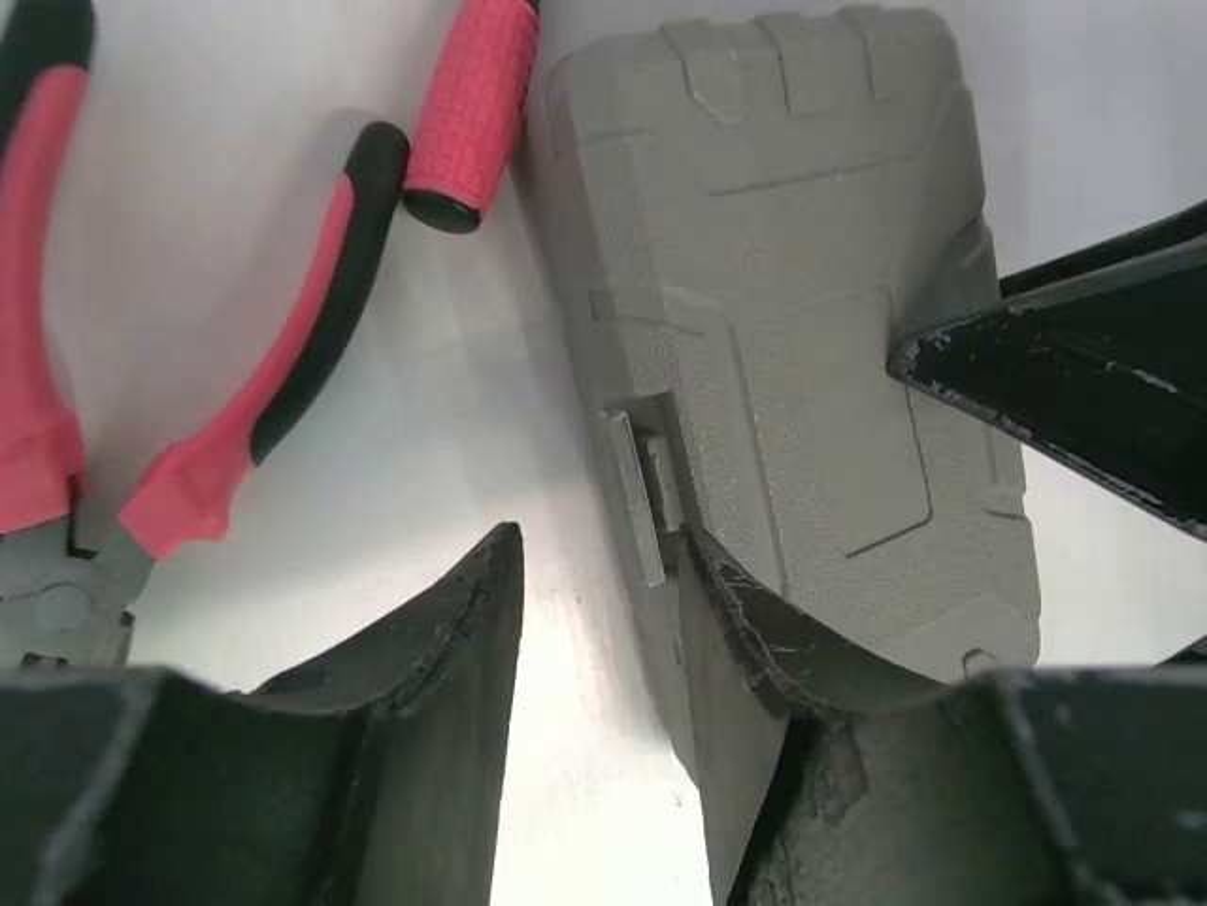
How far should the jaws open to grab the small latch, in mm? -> 13 millimetres.
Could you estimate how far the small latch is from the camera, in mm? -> 181 millimetres.
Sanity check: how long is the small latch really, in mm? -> 38 millimetres.
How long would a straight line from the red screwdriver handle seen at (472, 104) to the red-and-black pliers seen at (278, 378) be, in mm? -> 77 millimetres.
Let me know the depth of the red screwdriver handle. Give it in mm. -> 170 millimetres.
